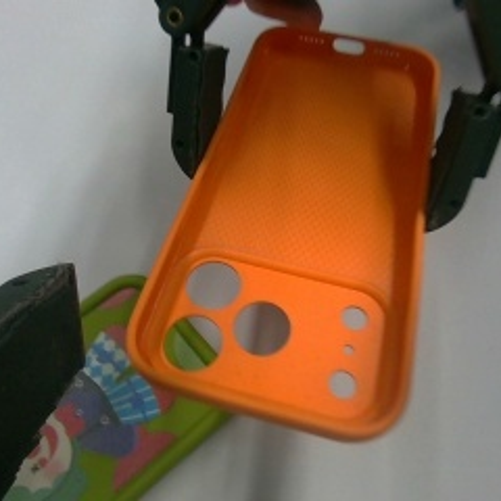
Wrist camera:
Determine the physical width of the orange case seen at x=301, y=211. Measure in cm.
7.5 cm.
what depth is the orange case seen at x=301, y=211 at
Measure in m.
0.153 m.
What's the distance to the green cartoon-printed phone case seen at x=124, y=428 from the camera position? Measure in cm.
16.7 cm.
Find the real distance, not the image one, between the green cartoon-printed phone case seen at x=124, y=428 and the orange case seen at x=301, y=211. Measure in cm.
10.3 cm.
